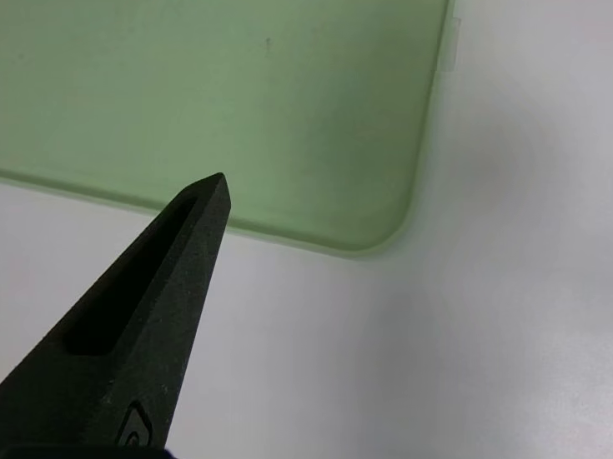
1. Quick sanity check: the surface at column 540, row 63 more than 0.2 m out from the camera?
Yes
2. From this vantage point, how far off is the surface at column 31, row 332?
About 0.387 m from the camera.
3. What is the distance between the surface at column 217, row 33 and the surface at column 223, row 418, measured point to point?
Estimated: 0.233 m.
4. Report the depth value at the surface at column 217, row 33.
Depth: 0.342 m.
